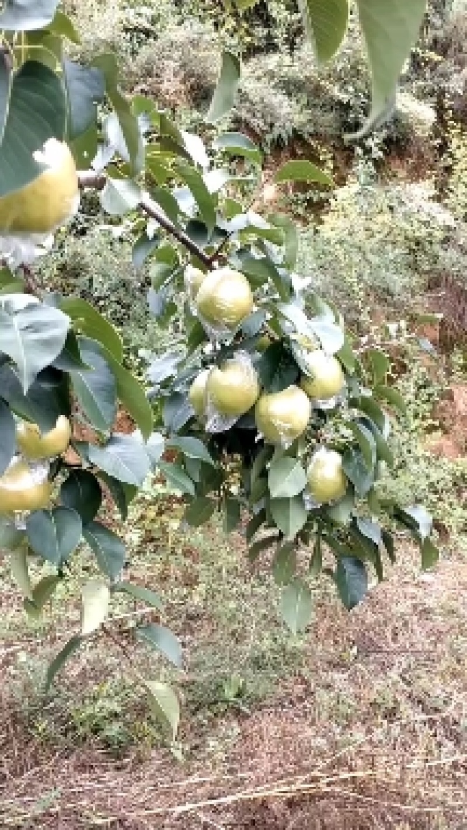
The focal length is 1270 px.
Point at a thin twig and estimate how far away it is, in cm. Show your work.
Position in the image: (152, 213)
Opposite edges: (80, 172), (212, 260)
Apparent size = √((212 − 80)² + (260 − 172)²) = 159 px
True size ≈ 20.5 cm
Depth = focal length × true size ÷ apparent size = 1270 × 20.5 ÷ 159 = 163.7 cm
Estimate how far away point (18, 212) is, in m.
1.127
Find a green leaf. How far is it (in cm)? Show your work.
Position in the image: (121, 110)
Opposite edges: (103, 55), (139, 171)
Apparent size = √((139 − 103)² + (171 − 55)²) = 121 px
True size ≈ 11.5 cm
Depth = focal length × true size ÷ apparent size = 1270 × 11.5 ÷ 121 = 120.7 cm
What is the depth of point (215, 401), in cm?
180.1
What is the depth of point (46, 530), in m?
1.543
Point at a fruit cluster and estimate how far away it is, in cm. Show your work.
Position in the image: (244, 381)
Opposite edges: (187, 269), (342, 495)
Apparent size = √((342 − 187)² + (495 − 269)²) = 274 px
True size ≈ 39.1 cm
Depth = focal length × true size ÷ apparent size = 1270 × 39.1 ÷ 274 = 181.2 cm
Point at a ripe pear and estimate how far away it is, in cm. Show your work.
Position in the image: (224, 299)
Opposite edges: (220, 328), (229, 268)
Apparent size = √((229 − 220)² + (328 − 268)²) = 61 px
True size ≈ 8.0 cm
Depth = focal length × true size ÷ apparent size = 1270 × 8.0 ÷ 61 = 166.6 cm
